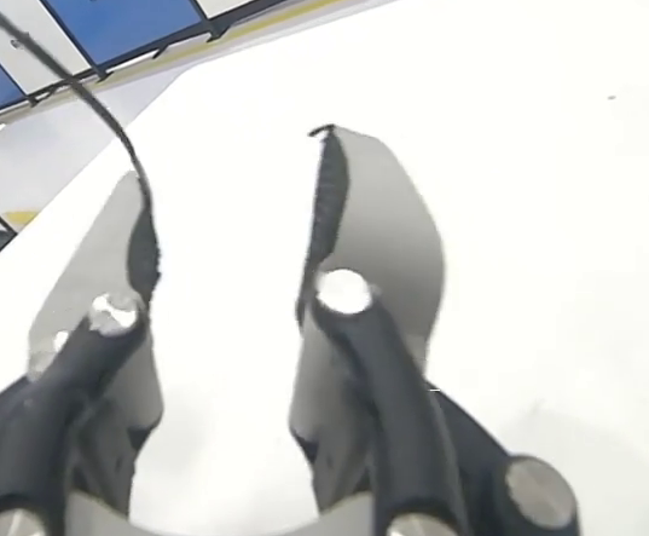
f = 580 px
how far apart pixel column 18, row 9 and pixel column 16, row 192
Answer in metres. Roughly is fine.
=> 1.7
Depth reading at pixel column 482, row 140? Answer in metres. Roughly is fine.
=> 0.3
What's the depth of pixel column 16, row 192 in this frame? Answer in metres. Roughly is fine.
=> 2.7
Tell me the distance between the camera and pixel column 566, row 453. Answer in metres. Roughly is fine.
=> 0.2
How far apart, point to point, are pixel column 482, row 140 and pixel column 36, row 147? Answer in metres. Roughly is fine.
=> 3.5
What's the camera depth reading for pixel column 18, row 9? Answer in metres. Roughly is fine.
=> 3.4
From where the camera stands, is pixel column 302, row 138 or pixel column 12, row 191 closer?
=> pixel column 302, row 138
